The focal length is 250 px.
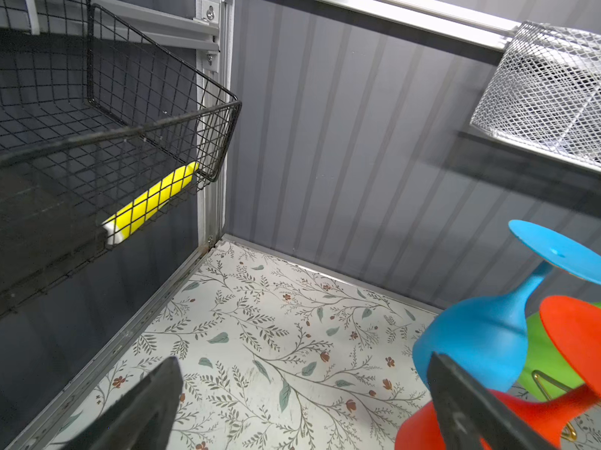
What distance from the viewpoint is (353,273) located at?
1.994ft

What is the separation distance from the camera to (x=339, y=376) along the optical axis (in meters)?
0.398

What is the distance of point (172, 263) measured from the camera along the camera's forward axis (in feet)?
1.749

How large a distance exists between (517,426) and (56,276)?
0.201 metres

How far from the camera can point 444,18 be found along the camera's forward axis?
0.341 meters

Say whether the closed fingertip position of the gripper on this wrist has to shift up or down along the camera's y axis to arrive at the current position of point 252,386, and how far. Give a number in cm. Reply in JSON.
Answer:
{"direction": "down", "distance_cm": 16.5}

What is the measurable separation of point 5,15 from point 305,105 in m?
0.357

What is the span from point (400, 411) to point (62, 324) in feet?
1.561

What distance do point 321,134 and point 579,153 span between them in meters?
0.350

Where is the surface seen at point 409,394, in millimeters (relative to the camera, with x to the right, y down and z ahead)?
(173, 251, 396)

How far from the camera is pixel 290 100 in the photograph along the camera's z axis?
460 millimetres

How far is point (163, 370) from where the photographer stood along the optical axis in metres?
0.084

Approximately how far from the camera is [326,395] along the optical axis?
1.220 ft

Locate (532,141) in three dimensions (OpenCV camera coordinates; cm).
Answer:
(27.2, -9.2, 29.0)

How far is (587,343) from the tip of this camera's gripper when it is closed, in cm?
14.0

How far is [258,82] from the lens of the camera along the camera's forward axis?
459 mm

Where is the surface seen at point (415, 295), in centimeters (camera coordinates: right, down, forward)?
(27.2, 15.5, 59.1)

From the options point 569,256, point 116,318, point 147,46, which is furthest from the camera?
point 116,318

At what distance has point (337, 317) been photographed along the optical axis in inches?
19.11

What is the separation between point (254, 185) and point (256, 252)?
143 millimetres

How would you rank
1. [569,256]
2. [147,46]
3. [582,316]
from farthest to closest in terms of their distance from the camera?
[147,46] → [569,256] → [582,316]

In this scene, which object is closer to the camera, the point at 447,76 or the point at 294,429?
the point at 294,429

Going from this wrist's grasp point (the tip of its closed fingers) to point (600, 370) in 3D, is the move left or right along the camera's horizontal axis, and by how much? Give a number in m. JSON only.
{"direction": "right", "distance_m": 0.131}

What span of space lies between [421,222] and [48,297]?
0.580 metres

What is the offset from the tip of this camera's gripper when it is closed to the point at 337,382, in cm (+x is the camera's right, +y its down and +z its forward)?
(5.6, 17.7, 29.5)

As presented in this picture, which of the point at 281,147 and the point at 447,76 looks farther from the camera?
the point at 281,147

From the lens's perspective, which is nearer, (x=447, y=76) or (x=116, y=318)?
(x=447, y=76)
